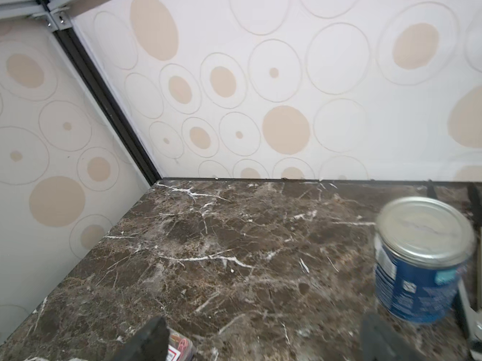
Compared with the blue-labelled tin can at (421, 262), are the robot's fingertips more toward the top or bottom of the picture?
bottom

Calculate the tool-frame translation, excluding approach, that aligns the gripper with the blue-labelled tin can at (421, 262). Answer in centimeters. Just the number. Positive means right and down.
(14.2, 6.7)

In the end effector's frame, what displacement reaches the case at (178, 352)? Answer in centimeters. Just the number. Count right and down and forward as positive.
(-10.6, 21.5, 12.0)

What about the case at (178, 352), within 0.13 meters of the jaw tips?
no

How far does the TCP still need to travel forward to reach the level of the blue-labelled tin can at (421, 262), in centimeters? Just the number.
10.8

